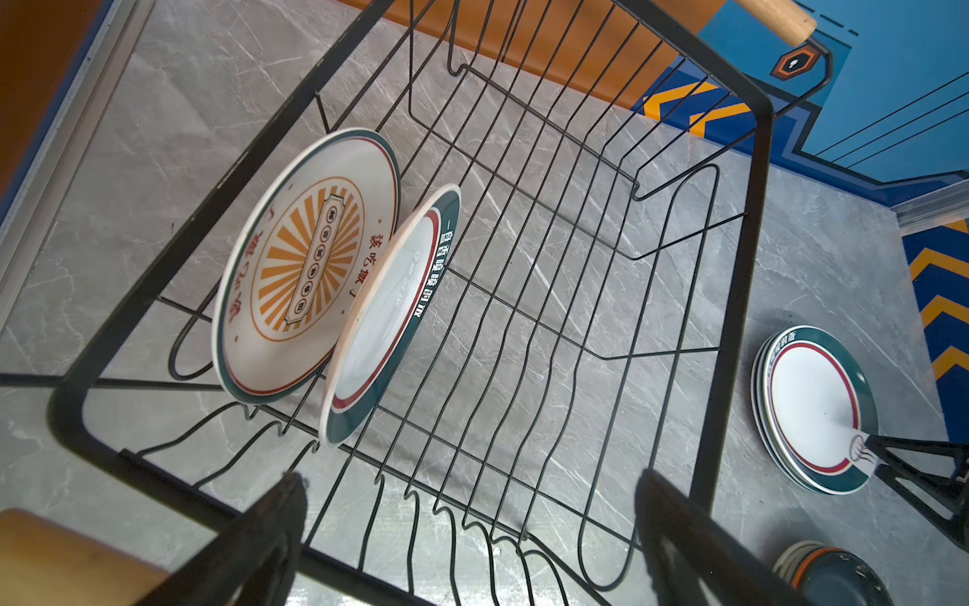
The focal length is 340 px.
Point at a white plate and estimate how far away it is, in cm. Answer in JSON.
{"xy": [318, 230], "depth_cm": 21.9}
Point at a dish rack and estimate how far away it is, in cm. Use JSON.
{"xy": [482, 443], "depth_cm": 32.1}
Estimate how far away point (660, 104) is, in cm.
49.5
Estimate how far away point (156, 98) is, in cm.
31.4
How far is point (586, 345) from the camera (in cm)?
37.2
